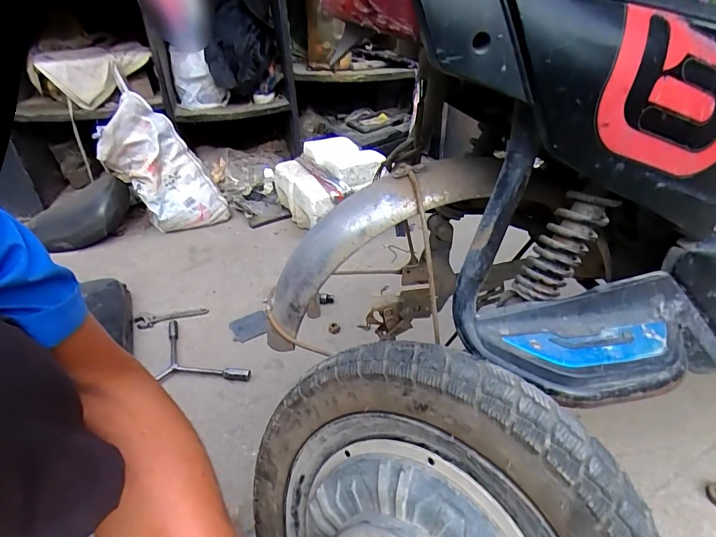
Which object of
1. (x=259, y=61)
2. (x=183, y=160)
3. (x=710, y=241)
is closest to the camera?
(x=710, y=241)

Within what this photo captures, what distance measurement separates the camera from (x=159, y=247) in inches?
43.18

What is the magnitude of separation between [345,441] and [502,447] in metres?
0.151

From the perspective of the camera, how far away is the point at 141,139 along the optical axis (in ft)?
3.485

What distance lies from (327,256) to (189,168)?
0.889 meters

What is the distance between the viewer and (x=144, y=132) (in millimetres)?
1057

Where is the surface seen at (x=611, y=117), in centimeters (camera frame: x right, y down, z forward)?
(16.1, -9.5, 26.6)

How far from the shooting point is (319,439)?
377mm

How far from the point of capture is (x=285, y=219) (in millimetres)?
1206

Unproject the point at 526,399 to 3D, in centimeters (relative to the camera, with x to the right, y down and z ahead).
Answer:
(11.2, 8.7, 27.9)

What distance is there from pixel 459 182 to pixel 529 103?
0.402 ft

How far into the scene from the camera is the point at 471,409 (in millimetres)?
285

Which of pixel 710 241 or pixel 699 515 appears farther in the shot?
pixel 699 515

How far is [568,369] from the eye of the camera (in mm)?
315

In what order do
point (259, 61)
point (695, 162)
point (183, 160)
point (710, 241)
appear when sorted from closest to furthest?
point (695, 162)
point (710, 241)
point (183, 160)
point (259, 61)

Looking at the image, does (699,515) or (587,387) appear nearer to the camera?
(587,387)

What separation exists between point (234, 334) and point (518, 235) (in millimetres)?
556

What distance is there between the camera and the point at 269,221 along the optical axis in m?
1.206

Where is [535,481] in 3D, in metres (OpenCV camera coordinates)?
(0.113, 0.135, 0.267)

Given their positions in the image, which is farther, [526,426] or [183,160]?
[183,160]

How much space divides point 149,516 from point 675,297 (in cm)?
47.5

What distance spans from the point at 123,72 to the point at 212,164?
0.336m

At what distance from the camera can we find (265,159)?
1431mm
